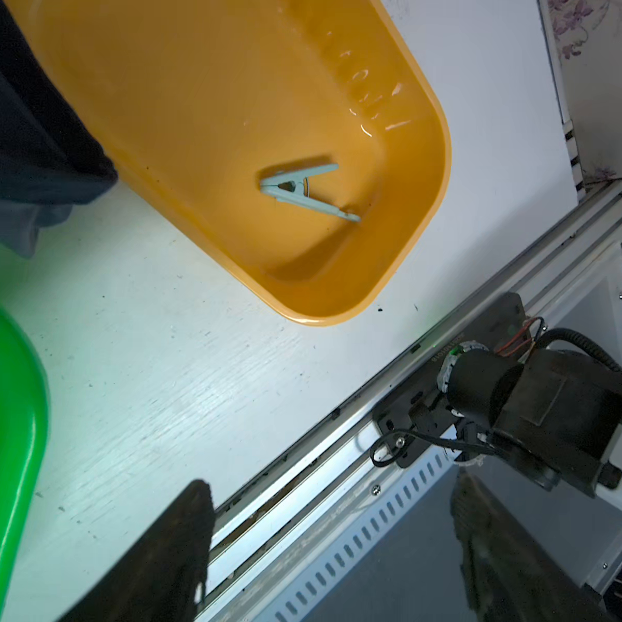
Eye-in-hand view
Input: If a gradient fades the image to black at its bottom edge, which of the grey-green clothespin @ (299,193) or the metal rail @ (333,464) would be dimmed more?
Output: The metal rail.
Input: If the screen darkens row by row starting at the top, which of the metal rail @ (333,464) or the grey-green clothespin @ (299,193) goes dark first?
Output: The grey-green clothespin.
